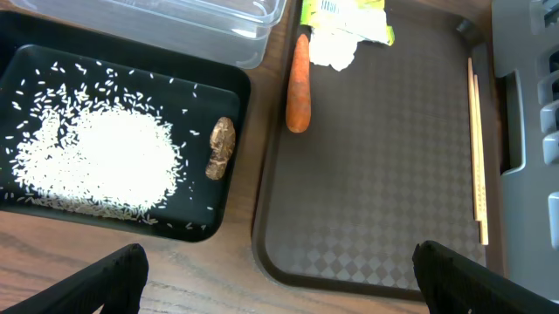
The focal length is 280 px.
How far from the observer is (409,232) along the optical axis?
0.333 metres

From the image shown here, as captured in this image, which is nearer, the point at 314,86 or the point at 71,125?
the point at 71,125

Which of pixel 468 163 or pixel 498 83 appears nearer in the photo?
pixel 468 163

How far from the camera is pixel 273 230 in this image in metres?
0.307

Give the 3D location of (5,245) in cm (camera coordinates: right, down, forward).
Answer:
(-25.5, 8.2, 26.0)

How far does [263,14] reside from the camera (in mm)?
271

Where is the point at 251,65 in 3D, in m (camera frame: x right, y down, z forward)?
(-0.037, -0.114, 0.353)

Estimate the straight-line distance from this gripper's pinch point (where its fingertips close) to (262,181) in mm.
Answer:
222

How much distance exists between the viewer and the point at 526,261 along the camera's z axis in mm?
320

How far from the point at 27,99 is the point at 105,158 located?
4.13 inches

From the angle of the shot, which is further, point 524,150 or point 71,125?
point 524,150

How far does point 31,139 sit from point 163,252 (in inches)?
7.06

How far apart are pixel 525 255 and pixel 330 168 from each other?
0.244m

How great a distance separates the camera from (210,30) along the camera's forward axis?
0.980 ft

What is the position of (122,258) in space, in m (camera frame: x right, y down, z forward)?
(-0.046, 0.029, 0.081)

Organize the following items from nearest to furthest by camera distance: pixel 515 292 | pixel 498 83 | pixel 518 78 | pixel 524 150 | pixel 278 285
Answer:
pixel 515 292, pixel 278 285, pixel 524 150, pixel 518 78, pixel 498 83

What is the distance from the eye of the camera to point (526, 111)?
367 mm

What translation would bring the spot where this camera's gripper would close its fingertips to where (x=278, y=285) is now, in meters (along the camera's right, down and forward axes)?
(-0.003, 0.100, 0.198)

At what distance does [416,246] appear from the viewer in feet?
1.084

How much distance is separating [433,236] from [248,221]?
222 millimetres

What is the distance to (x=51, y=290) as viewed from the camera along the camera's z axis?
6.3 centimetres

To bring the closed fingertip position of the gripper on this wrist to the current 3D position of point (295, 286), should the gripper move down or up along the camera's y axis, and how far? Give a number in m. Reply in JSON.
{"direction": "down", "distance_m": 0.099}

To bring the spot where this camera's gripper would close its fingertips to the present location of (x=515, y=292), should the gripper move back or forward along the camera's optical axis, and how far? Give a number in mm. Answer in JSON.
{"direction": "back", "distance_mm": 34}

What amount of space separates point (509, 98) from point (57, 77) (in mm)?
576

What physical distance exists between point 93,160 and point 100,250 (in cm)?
9.1

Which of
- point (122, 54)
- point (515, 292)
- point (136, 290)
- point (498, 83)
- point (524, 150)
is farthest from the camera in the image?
point (498, 83)

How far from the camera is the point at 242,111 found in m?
0.330
